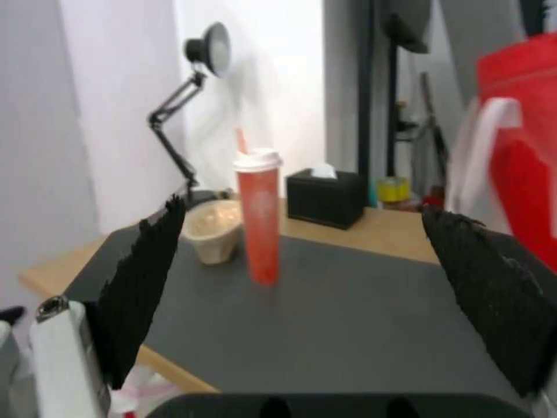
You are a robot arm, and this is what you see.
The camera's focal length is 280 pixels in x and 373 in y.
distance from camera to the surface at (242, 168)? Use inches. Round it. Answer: Roughly 19 inches.
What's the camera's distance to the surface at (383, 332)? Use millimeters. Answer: The surface at (383, 332) sits about 424 millimeters away.
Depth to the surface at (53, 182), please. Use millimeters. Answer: About 1058 millimeters.
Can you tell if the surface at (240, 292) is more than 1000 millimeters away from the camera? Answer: No.
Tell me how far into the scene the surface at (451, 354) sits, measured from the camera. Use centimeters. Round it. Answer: 38 centimeters, roughly.
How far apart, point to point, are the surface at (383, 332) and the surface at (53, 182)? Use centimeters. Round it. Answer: 121 centimeters or so.
